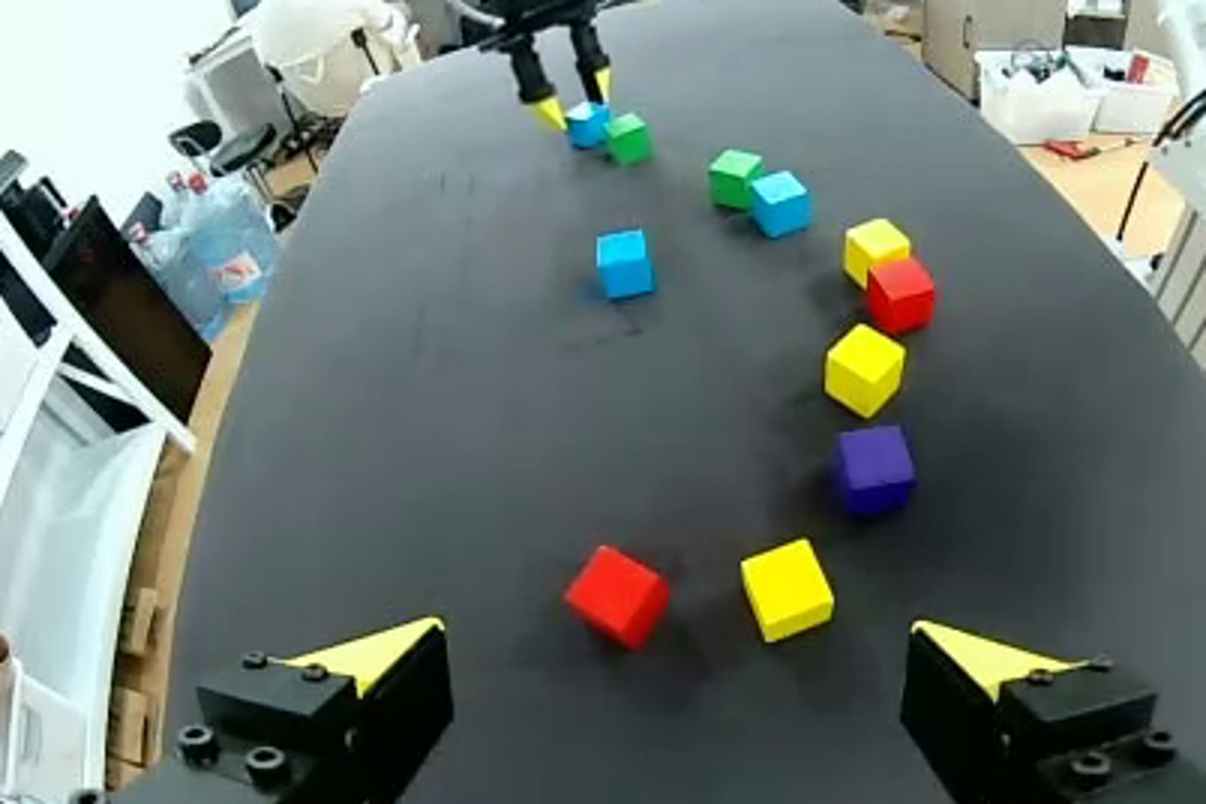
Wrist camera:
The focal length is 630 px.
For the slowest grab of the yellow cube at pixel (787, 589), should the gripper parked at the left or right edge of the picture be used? left
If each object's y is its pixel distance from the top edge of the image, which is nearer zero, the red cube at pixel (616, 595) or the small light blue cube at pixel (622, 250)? the small light blue cube
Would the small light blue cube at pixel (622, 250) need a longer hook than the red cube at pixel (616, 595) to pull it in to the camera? yes
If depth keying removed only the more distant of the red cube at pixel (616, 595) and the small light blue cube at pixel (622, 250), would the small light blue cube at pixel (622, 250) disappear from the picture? yes
